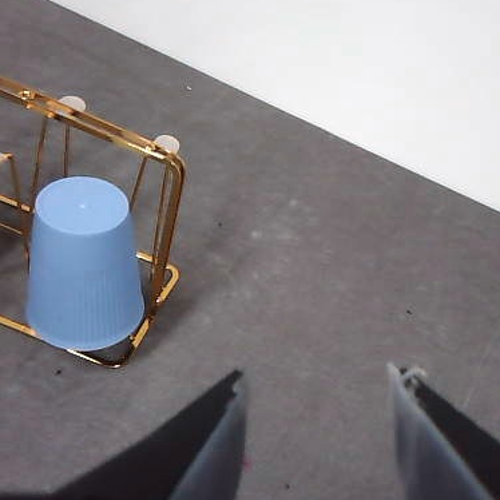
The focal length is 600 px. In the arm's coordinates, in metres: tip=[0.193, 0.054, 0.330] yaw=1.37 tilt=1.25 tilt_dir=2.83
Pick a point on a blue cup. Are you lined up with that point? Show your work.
Blue cup: at (86, 302)
Where the gripper would land, going straight down: below the image
Gap right in the image ~ -0.092 m
Gap up in the image ~ 0.209 m
Image right, in the arm's axes = (cos(yaw), sin(yaw)) = (cos(1.37), sin(1.37)) = (0.199, 0.980)
Image up, in the arm's axes = (-sin(yaw), cos(yaw)) = (-0.980, 0.199)
Move = gap right * image right + gap up * image up = -0.092 * (0.199, 0.980) + 0.209 * (-0.980, 0.199) = (-0.223, -0.049) m
Goal = tip + move = (0.193, 0.054) + (-0.223, -0.049) = (-0.030, 0.005) m
Length of the move = sqrt((-0.223)**2 + (-0.049)**2) = 0.228 m
Lined up (within 0.02 m)? 0.228 >= 0.02, so no
